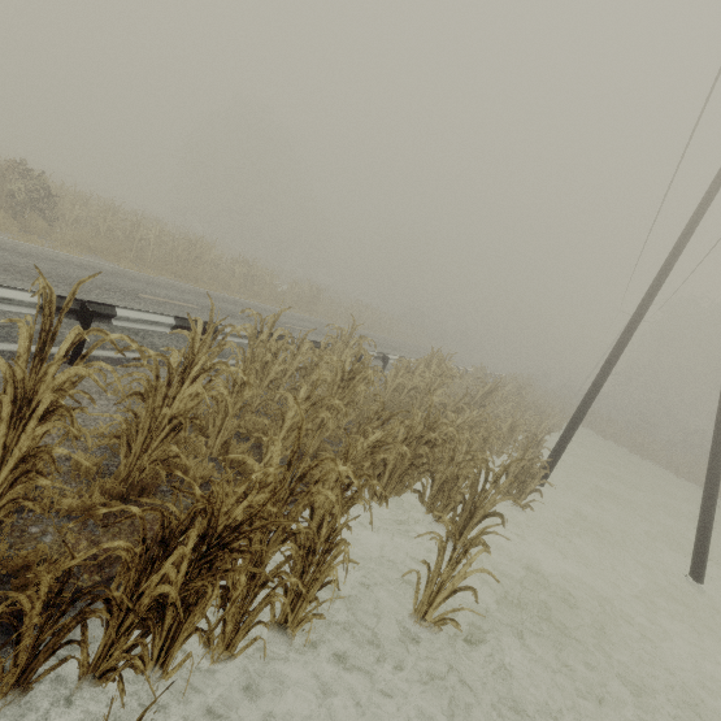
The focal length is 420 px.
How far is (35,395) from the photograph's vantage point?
2771mm

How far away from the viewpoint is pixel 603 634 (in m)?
6.22

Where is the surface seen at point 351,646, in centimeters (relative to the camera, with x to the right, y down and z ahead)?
(-9, 282, 402)

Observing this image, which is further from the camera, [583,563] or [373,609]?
[583,563]

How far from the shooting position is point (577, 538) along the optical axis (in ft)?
32.4

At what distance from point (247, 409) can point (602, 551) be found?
29.6 feet

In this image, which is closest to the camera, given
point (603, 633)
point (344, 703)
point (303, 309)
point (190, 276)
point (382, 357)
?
point (344, 703)

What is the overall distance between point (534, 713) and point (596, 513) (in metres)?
10.6

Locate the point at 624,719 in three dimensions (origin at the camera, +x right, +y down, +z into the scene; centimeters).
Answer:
(307, 418, 469)

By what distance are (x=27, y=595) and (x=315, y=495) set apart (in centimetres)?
200

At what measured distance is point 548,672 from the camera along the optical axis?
4.90 meters

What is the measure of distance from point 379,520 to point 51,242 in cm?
1375

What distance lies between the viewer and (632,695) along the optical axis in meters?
5.14

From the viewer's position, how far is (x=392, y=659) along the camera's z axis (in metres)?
4.09

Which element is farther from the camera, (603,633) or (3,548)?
(603,633)

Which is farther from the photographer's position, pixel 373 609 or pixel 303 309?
pixel 303 309

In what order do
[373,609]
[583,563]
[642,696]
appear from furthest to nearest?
[583,563] > [642,696] > [373,609]

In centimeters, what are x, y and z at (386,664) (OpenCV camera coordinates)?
(26, 299, 399)

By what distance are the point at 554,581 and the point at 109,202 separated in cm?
2443

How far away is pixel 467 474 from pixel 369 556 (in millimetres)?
1932

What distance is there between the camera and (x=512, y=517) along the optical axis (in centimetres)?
924

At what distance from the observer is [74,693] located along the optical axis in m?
2.68

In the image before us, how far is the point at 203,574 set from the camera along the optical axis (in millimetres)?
2658
